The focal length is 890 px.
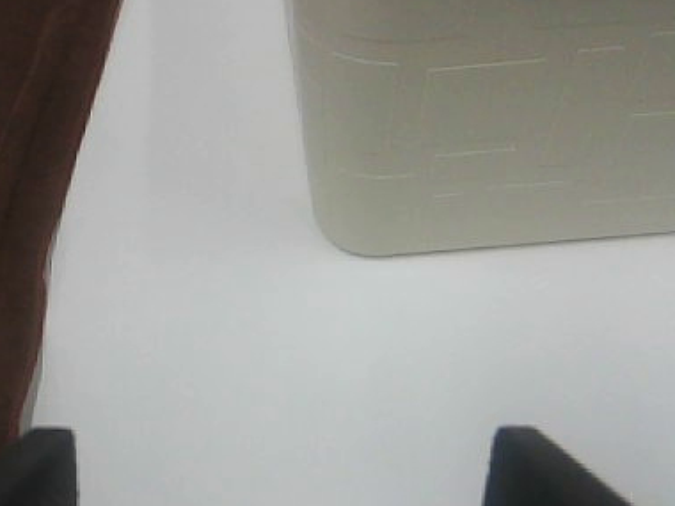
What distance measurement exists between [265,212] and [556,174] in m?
0.156

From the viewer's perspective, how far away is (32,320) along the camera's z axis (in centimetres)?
43.5

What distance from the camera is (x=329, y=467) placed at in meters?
0.394

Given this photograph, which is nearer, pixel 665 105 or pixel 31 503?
pixel 31 503

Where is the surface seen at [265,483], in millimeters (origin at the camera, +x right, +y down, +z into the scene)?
(-32, 101, 388)

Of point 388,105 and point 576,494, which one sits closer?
point 576,494

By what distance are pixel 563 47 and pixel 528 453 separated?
0.911 feet

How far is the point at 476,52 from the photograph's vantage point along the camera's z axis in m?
0.354

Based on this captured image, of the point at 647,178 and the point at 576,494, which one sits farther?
the point at 647,178

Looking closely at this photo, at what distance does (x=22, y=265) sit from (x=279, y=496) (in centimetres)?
18.5

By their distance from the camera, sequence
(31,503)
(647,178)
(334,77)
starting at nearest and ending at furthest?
(31,503), (334,77), (647,178)

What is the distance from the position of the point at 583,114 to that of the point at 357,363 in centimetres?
15.2

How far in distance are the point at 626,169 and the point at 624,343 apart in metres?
0.084

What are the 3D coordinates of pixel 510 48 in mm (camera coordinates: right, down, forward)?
(67, -80, 354)

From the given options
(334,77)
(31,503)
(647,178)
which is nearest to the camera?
(31,503)

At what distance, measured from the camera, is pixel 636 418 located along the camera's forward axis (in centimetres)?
41.6

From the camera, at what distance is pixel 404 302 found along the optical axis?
0.452m

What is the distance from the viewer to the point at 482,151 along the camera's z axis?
1.328ft

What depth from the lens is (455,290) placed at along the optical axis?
45.9 centimetres

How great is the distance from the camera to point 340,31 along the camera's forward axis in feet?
1.118

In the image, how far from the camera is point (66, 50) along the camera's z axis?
569 mm

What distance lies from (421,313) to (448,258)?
4.0 centimetres

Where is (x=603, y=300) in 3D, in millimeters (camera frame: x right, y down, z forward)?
(133, 24, 457)
